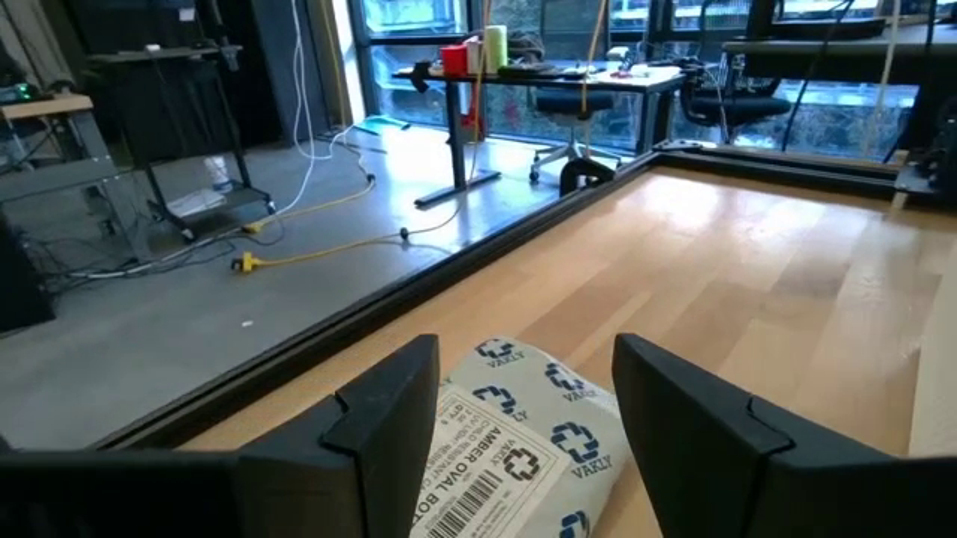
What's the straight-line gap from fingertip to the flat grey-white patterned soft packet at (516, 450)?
152 mm.
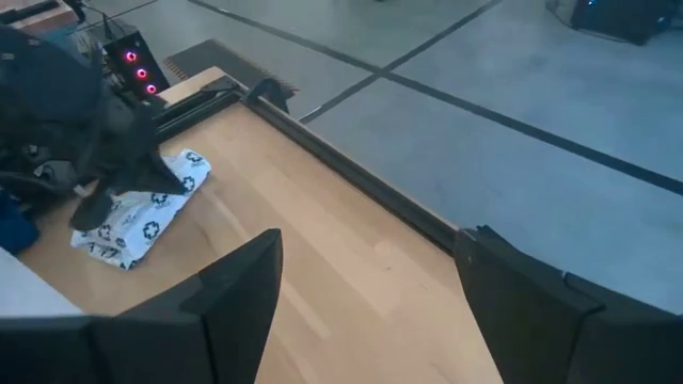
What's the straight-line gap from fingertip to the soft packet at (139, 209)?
421 mm.
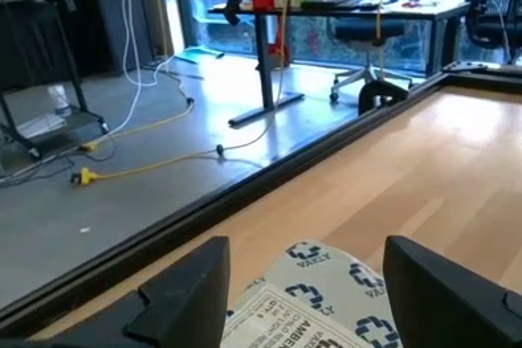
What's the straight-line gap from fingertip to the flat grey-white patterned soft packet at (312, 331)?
155 mm.
